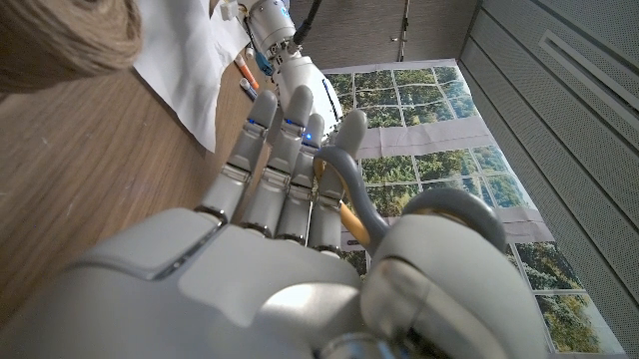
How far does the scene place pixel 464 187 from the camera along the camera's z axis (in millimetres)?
725

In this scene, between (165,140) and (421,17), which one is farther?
(421,17)

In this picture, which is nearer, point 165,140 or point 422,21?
point 165,140

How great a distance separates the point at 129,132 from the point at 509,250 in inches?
32.77

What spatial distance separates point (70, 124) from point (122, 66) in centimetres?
11.7

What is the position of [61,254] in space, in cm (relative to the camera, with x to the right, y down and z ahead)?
(-18.3, 4.4, 15.5)

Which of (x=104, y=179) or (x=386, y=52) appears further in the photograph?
(x=386, y=52)

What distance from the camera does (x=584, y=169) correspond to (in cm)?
117.8

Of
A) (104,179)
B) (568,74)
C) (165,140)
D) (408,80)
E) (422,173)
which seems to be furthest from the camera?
(568,74)

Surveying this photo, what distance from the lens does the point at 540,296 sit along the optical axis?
55.3 cm

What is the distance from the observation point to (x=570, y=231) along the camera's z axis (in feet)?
4.117

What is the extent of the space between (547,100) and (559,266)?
4.208 feet

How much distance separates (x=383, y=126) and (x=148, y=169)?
854 mm

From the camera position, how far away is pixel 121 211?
7.94 inches

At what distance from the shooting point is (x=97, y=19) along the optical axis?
9.6 cm

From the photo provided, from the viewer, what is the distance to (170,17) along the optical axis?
28.9cm

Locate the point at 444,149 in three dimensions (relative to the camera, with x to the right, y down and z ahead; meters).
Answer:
(0.448, -0.130, 0.823)

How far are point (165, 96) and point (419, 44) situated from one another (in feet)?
7.404

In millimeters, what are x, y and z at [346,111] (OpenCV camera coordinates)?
(107, -322, 1019)

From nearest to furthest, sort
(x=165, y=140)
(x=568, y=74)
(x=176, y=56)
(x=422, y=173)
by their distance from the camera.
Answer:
(x=165, y=140), (x=176, y=56), (x=422, y=173), (x=568, y=74)

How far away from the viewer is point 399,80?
1090mm

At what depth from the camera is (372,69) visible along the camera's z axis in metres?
1.155

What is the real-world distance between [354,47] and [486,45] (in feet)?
3.483
